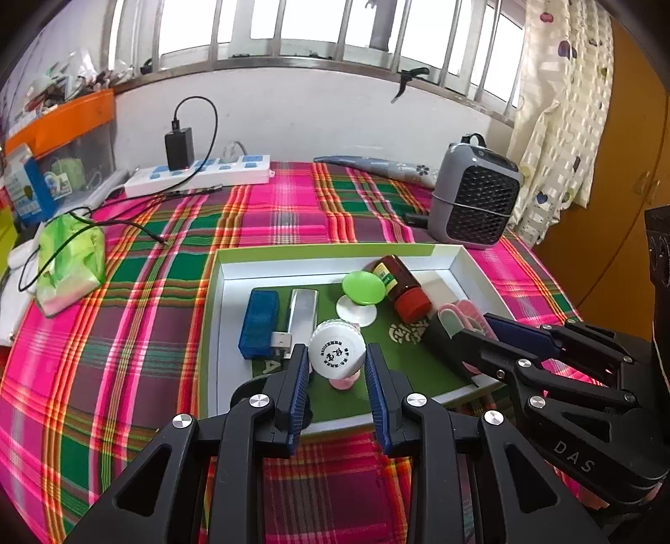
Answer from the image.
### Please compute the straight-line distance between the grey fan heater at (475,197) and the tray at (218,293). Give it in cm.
Looks like 28.4 centimetres.

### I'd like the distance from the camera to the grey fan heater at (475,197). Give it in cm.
About 25.5 centimetres from the camera.

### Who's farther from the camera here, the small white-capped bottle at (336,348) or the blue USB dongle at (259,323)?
The blue USB dongle is further away.

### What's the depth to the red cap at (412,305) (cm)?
19.2 centimetres, roughly.

